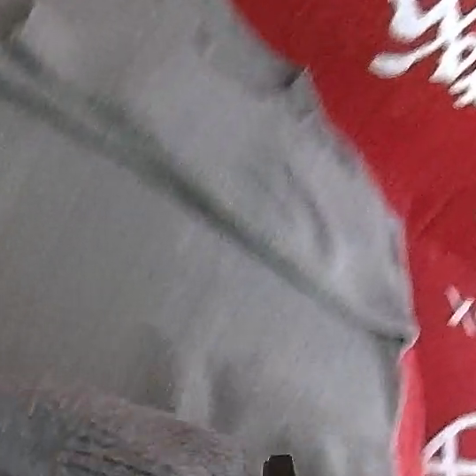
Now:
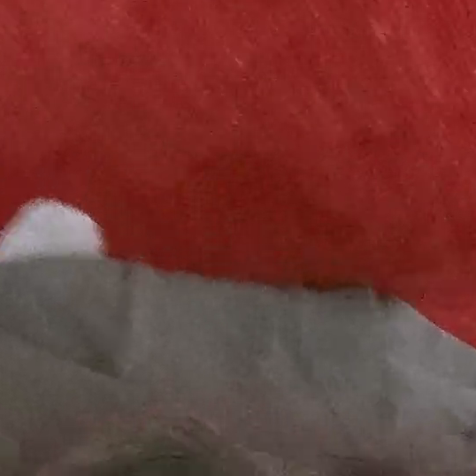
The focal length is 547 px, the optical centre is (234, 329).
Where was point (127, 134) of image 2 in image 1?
out of view
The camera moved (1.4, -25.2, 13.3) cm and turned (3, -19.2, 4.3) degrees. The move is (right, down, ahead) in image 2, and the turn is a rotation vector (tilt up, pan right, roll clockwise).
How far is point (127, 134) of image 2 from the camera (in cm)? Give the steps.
In image 1: out of view, so can't triangulate
Depth by eye ≈ 16.3 cm
